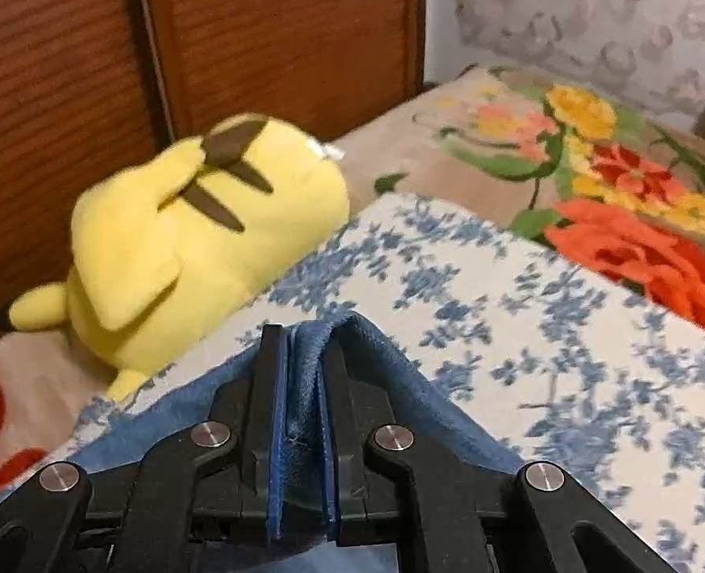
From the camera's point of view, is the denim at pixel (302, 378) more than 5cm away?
yes

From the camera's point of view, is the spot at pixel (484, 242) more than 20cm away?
yes

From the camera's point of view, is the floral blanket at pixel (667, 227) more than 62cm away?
yes

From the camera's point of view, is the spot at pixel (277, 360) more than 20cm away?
no

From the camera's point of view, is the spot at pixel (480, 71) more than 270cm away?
no

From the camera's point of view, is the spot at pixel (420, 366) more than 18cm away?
yes

